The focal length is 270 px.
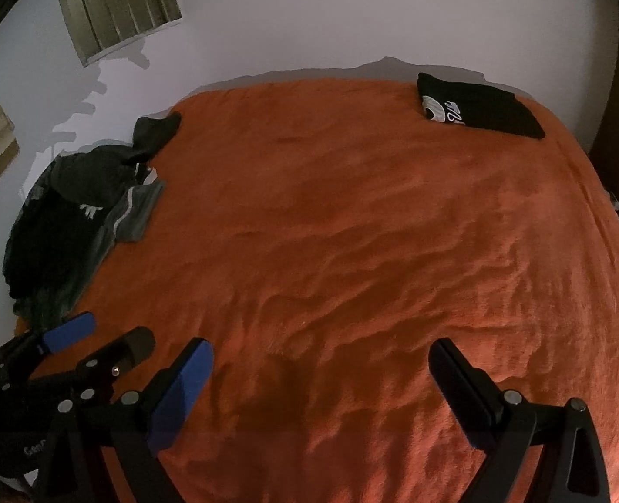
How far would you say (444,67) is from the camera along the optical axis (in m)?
0.741

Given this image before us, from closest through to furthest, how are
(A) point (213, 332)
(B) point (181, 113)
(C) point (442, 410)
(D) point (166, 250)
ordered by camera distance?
(C) point (442, 410)
(A) point (213, 332)
(D) point (166, 250)
(B) point (181, 113)

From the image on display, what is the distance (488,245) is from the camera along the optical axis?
0.337m

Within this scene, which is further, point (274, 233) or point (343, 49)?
point (343, 49)

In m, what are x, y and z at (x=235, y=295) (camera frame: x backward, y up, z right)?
(-0.382, -0.064, -0.109)

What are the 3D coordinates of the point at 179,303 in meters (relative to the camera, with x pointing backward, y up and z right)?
(-0.391, -0.081, -0.210)

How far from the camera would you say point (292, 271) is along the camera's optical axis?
15.21 inches

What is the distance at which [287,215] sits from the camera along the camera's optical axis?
1.473 ft

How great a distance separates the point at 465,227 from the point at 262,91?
0.733 metres

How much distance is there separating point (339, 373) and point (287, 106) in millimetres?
664

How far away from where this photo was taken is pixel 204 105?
2.708ft

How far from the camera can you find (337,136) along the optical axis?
54.7 cm

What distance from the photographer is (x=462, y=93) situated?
503 millimetres

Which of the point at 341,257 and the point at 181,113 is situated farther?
the point at 181,113

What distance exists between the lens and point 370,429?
0.807 feet

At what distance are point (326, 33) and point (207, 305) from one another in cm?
102.3

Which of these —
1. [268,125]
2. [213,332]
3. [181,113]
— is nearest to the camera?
[213,332]

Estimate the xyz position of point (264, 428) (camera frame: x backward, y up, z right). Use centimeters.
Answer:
(-27.0, -21.1, -5.6)

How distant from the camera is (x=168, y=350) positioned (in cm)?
34.7

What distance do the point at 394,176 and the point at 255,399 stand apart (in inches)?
16.29

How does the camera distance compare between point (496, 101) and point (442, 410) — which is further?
point (496, 101)

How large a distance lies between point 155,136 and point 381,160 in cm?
77.5

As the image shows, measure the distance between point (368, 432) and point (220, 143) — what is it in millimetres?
700
